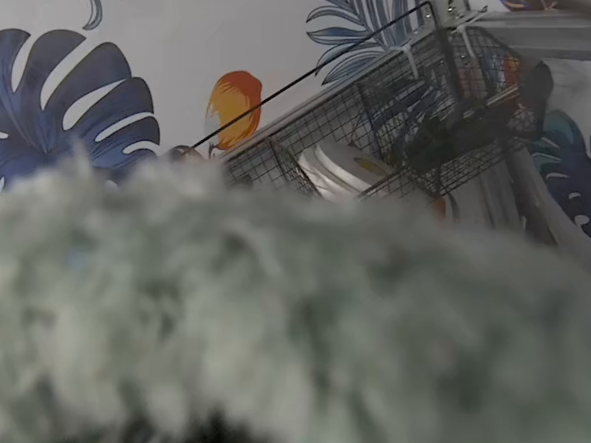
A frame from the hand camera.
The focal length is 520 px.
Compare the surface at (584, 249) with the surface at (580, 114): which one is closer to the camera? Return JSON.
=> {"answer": "surface at (580, 114)"}
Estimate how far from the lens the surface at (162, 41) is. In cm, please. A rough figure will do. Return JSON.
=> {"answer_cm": 60}
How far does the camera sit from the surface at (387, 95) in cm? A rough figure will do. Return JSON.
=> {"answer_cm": 69}
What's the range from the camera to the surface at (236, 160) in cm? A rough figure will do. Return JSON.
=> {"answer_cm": 63}
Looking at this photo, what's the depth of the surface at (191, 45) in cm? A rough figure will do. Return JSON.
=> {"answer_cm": 61}
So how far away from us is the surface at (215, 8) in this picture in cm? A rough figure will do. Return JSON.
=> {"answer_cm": 61}
